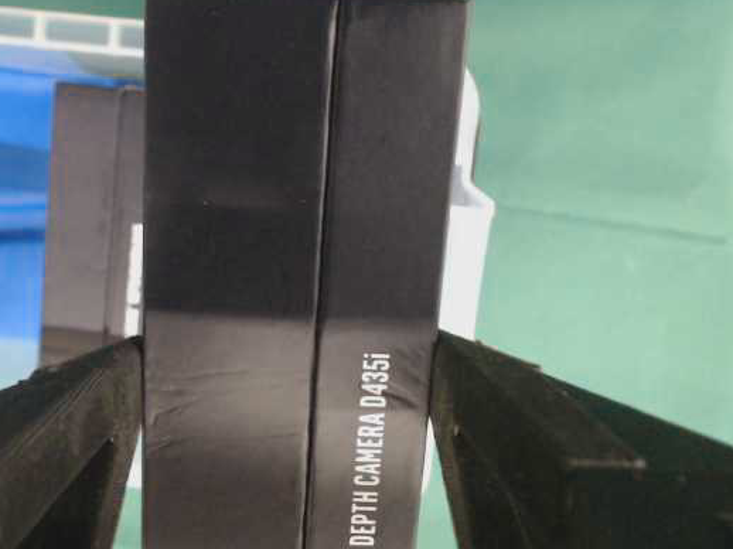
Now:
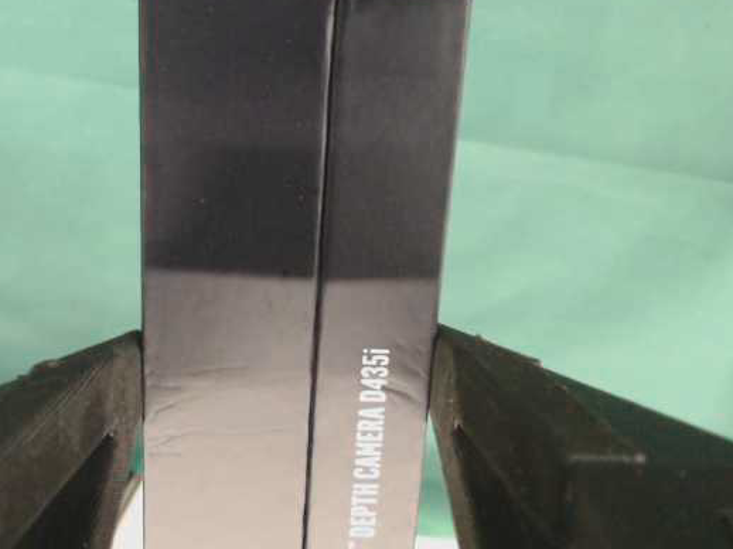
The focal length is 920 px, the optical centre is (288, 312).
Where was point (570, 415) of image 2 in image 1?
on the gripper
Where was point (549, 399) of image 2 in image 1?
on the gripper
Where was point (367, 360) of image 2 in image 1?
moved
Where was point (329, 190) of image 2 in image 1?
moved
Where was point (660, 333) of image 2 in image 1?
out of view
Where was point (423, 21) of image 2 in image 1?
moved
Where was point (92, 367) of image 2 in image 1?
on the gripper
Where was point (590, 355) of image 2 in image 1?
out of view
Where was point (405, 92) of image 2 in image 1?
moved
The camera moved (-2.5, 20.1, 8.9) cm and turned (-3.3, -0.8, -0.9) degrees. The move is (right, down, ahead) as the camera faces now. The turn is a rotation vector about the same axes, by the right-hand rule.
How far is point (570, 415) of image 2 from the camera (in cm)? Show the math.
In image 1: it moves with the camera, so can't triangulate
Depth by eye ≈ 10.6 cm
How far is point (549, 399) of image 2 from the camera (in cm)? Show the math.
In image 1: it moves with the camera, so can't triangulate
Depth by eye ≈ 11.1 cm
